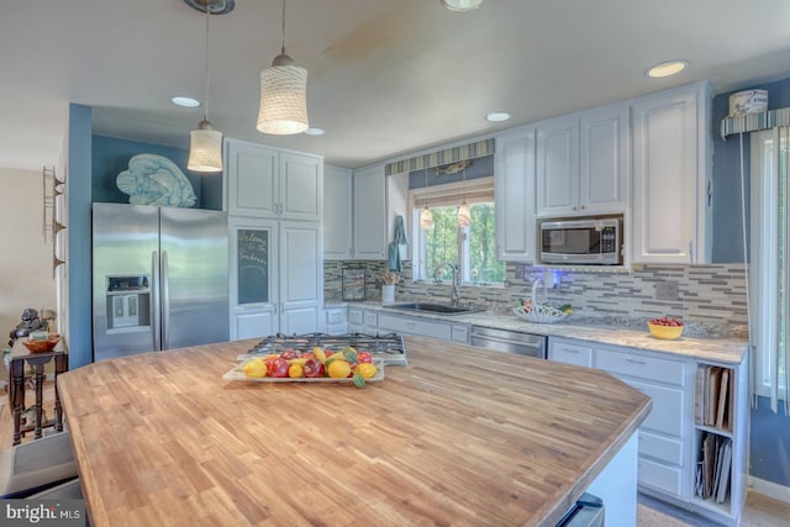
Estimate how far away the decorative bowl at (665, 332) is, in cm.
243.4
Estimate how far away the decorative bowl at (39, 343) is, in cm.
290.2
